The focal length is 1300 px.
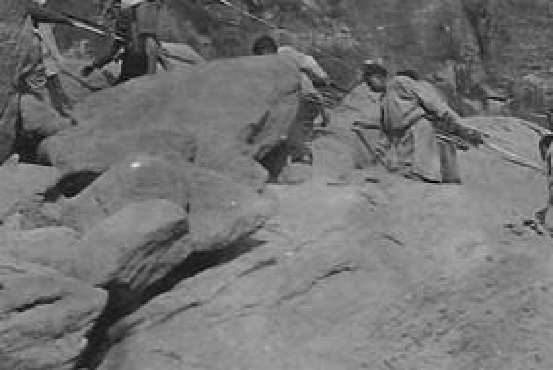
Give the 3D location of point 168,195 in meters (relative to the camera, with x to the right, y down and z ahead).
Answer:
(-0.57, 0.05, 6.96)

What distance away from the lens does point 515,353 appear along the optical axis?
659 centimetres

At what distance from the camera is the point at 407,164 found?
30.6 feet

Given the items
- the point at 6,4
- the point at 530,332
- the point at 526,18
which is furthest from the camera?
the point at 526,18

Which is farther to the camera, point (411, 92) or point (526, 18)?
point (526, 18)

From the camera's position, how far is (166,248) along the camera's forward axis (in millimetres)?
6538

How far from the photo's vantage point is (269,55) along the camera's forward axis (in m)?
8.93

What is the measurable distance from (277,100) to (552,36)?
27.8m

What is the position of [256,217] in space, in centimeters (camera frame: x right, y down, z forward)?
(-11, 17, 694)

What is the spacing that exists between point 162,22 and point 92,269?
3.64 metres

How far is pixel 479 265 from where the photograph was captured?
22.3 ft

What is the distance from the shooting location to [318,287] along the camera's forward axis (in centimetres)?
676

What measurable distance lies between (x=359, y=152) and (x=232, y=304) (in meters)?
3.71

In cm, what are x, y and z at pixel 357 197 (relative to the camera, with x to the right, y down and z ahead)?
(46, 7, 738)

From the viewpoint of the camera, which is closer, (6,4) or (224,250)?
(224,250)

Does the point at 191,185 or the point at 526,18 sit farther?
the point at 526,18

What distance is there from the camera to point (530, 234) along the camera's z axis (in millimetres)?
8016

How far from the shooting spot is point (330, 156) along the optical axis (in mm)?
9915

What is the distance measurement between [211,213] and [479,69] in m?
26.1

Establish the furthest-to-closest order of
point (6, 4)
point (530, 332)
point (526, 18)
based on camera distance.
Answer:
point (526, 18)
point (6, 4)
point (530, 332)

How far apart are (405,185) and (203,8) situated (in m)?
17.3

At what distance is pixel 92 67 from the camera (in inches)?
396

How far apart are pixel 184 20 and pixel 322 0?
6269 mm
